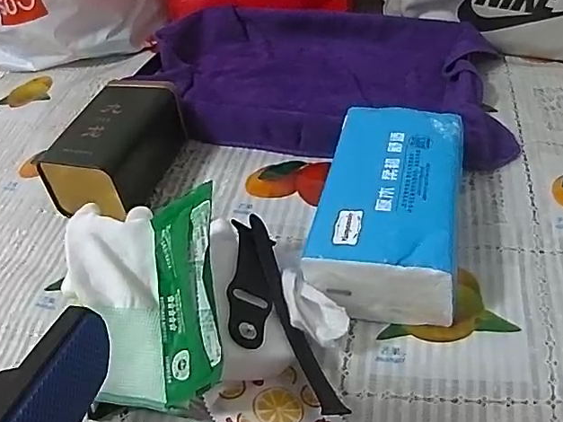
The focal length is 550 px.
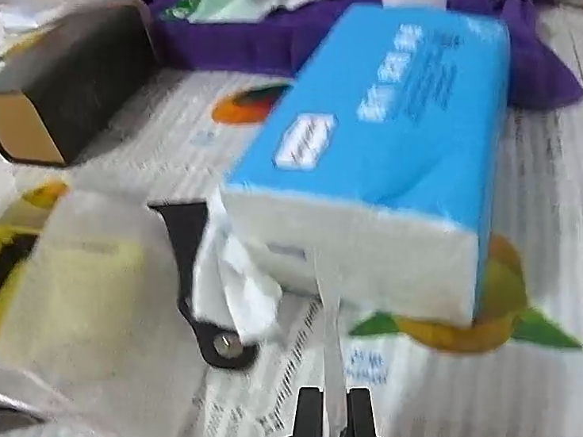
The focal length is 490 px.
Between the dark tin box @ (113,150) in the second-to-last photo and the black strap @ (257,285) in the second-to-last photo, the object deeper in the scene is the dark tin box.
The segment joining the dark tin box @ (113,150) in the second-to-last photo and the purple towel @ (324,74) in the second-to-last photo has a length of 248 millimetres.
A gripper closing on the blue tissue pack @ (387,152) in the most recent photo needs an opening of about 85 millimetres.
